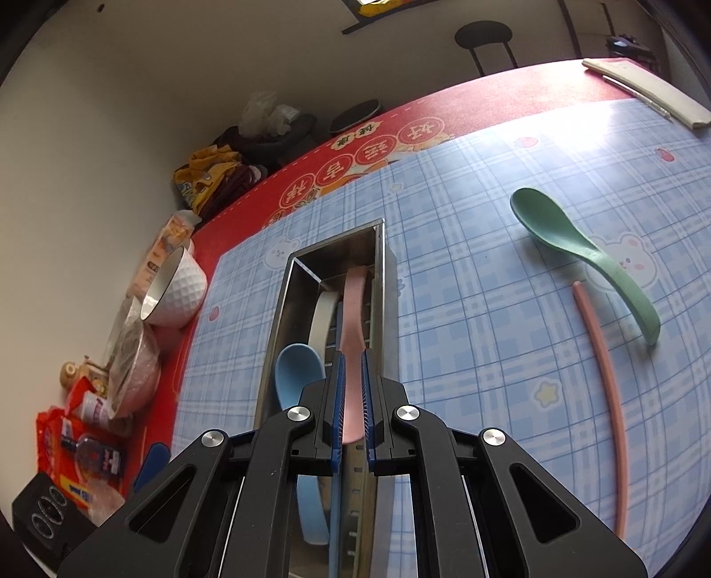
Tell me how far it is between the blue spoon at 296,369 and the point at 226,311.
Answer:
Straight line: 206 mm.
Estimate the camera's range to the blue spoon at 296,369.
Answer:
Depth: 185 mm.
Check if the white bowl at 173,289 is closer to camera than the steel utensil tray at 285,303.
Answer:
no
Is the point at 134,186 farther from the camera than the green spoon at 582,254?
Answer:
yes
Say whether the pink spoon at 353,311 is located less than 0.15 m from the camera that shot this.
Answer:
no
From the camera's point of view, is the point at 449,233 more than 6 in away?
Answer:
yes
